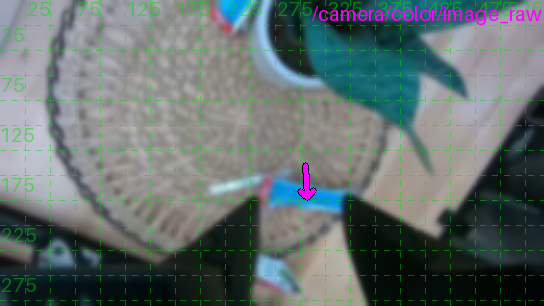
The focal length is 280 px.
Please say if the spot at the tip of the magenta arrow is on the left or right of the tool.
Right.
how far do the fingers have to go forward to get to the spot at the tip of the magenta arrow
18.1 centimetres.
